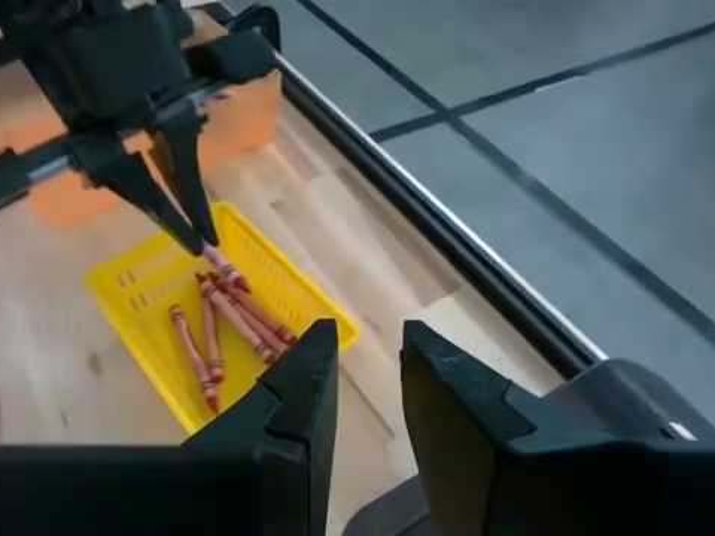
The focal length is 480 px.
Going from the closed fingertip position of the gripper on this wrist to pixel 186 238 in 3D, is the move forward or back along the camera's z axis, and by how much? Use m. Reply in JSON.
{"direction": "forward", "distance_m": 0.178}

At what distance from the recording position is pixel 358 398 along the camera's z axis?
32.8 cm

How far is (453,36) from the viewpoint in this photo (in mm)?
2480

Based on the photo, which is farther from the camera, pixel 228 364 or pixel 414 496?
pixel 228 364

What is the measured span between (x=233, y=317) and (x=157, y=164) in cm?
11.8

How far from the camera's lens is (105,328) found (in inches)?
13.55

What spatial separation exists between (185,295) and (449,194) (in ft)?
4.759

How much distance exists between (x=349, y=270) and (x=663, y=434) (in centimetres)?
23.2

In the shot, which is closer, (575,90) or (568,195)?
(568,195)

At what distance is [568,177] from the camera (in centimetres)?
182.4

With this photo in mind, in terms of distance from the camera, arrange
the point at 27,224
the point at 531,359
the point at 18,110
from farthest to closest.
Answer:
the point at 18,110 > the point at 27,224 > the point at 531,359

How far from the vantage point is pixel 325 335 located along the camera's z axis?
0.095 m

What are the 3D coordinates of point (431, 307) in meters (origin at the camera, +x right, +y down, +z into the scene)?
(0.057, 0.030, 0.381)

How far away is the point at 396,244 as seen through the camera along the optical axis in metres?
0.419

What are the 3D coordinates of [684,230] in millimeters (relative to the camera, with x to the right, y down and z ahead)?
(1110, -129, 1692)

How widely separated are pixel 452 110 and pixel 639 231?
2.814 ft

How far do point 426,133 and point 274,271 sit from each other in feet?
5.641

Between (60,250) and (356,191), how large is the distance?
26.1cm

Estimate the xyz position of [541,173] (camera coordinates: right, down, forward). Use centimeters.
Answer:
(67.9, -35.1, 182.4)

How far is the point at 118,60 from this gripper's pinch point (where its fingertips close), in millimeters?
194

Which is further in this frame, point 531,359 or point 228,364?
point 531,359

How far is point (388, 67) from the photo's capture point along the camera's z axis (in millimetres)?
2251

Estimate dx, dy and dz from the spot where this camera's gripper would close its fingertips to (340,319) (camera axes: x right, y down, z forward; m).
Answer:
(-0.016, 0.014, 0.191)

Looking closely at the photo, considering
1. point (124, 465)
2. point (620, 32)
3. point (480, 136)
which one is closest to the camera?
point (124, 465)

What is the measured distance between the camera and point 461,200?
1700 millimetres

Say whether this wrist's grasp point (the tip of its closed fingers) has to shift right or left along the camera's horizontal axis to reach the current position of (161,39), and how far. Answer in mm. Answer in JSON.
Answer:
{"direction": "left", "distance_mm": 97}

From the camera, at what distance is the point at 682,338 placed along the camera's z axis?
1400 mm
